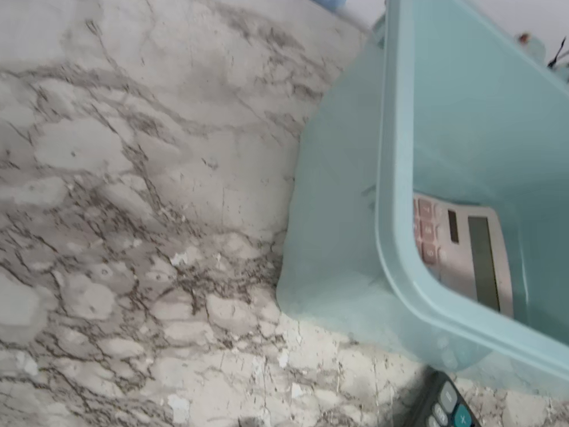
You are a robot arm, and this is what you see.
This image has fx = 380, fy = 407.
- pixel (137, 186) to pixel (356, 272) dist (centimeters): 16.2
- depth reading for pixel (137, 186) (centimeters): 26.1
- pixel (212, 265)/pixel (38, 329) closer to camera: pixel (38, 329)
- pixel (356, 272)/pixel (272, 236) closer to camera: pixel (356, 272)
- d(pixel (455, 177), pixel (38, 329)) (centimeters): 35.9
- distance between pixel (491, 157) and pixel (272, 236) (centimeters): 20.7
